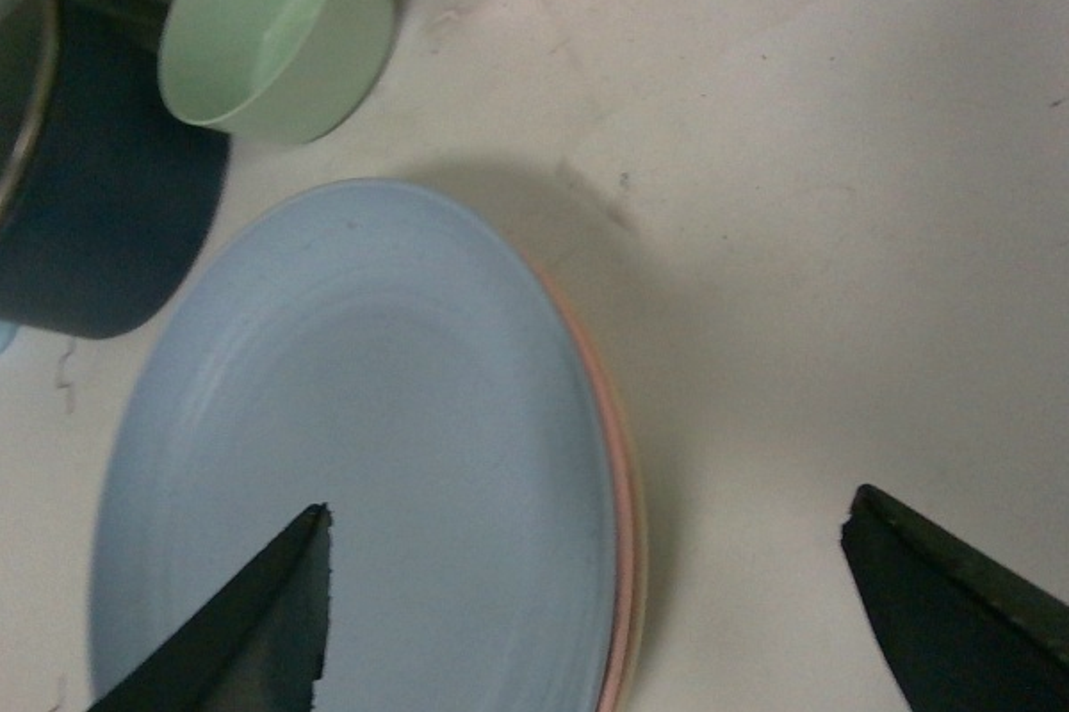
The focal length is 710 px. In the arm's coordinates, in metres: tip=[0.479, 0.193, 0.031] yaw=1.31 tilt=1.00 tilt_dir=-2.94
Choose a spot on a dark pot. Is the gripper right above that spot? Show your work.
Dark pot: at (73, 194)
Spot straight below the gripper: (762, 549)
Error right in the image ~ -0.254 m
Error up in the image ~ 0.149 m
Image right, in the arm's axes = (cos(yaw), sin(yaw)) = (cos(1.31), sin(1.31)) = (0.258, 0.966)
Image up, in the arm's axes = (-sin(yaw), cos(yaw)) = (-0.966, 0.258)
Move = error right * image right + error up * image up = -0.254 * (0.258, 0.966) + 0.149 * (-0.966, 0.258) = (-0.209, -0.207) m
New position = tip + move = (0.479, 0.193) + (-0.209, -0.207) = (0.270, -0.014) m
Distance to move = sqrt((-0.209)**2 + (-0.207)**2) = 0.294 m
Lined up (within 0.02 m)? 0.294 >= 0.02, so no
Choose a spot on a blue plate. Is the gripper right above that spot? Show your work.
Blue plate: at (369, 360)
Spot straight below the gripper: (762, 549)
Error right in the image ~ -0.129 m
Error up in the image ~ 0.069 m
Image right, in the arm's axes = (cos(yaw), sin(yaw)) = (cos(1.31), sin(1.31)) = (0.258, 0.966)
Image up, in the arm's axes = (-sin(yaw), cos(yaw)) = (-0.966, 0.258)
Move = error right * image right + error up * image up = -0.129 * (0.258, 0.966) + 0.069 * (-0.966, 0.258) = (-0.100, -0.107) m
New position = tip + move = (0.479, 0.193) + (-0.100, -0.107) = (0.379, 0.086) m
Distance to move = sqrt((-0.100)**2 + (-0.107)**2) = 0.146 m
Lined up (within 0.02 m)? 0.146 >= 0.02, so no
